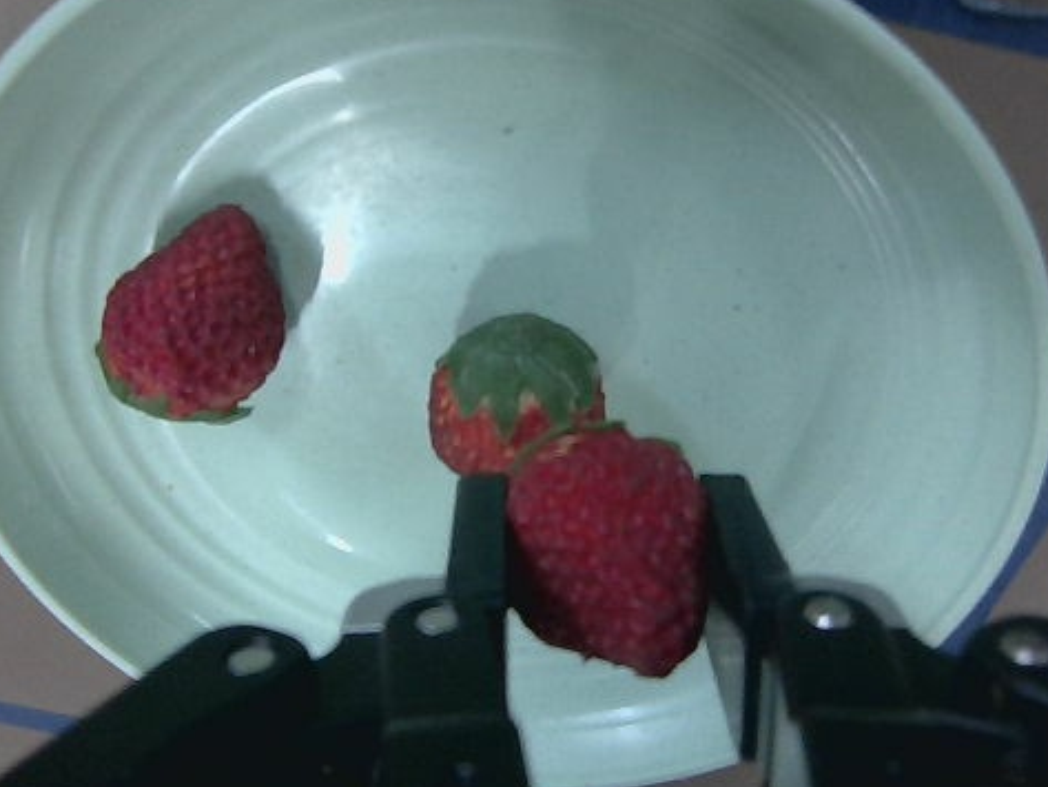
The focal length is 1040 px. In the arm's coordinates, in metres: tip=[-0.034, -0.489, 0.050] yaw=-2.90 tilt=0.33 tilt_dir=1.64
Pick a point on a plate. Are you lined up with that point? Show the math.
Plate: at (481, 96)
Going straight down, the gripper lands at: (608, 374)
Offset right in the image ≈ -0.021 m
Offset up in the image ≈ 0.056 m
Image right, in the arm's axes = (cos(yaw), sin(yaw)) = (cos(-2.90), sin(-2.90)) = (-0.971, -0.239)
Image up, in the arm's axes = (-sin(yaw), cos(yaw)) = (0.239, -0.971)
Move = offset right · image right + offset up · image up = -0.021 · (-0.971, -0.239) + 0.056 · (0.239, -0.971) = (0.034, -0.049) m
Goal = tip + move = (-0.034, -0.489) + (0.034, -0.049) = (0.000, -0.538) m
Distance to move = √(0.034² + (-0.049)²) = 0.060 m
Lined up (within 0.02 m)? 0.060 ≥ 0.02, so no
